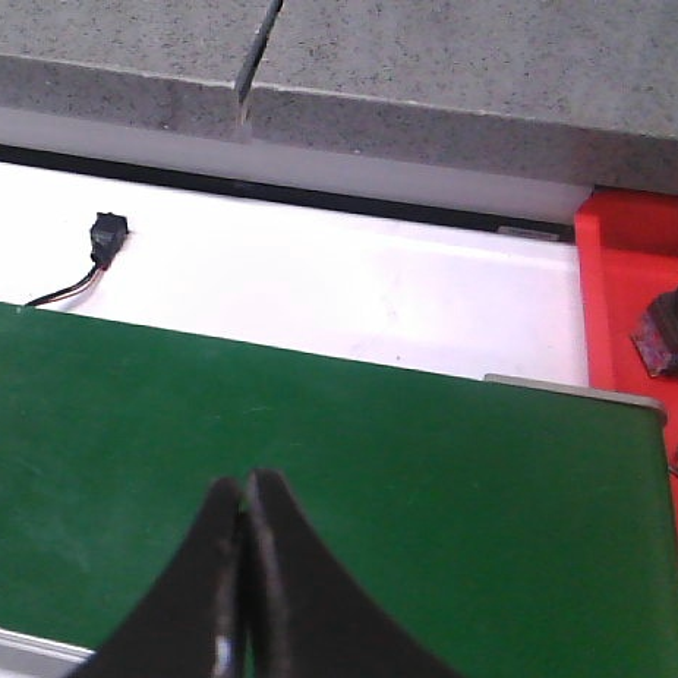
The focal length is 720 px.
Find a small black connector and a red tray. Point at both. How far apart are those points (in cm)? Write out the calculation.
Small black connector: at (112, 227), depth ≈ 47.3 cm
Red tray: at (634, 235), depth ≈ 45.4 cm
Difference across the image ≈ 33.0 cm
Depth difference = 47.3 - 45.4 = 1.9 cm
Distance = √(difference across the image² + depth difference²) = √(33.0² + 1.9²) = 33.1 cm
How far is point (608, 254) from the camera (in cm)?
46.5
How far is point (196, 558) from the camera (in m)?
0.086
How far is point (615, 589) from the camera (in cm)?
27.1
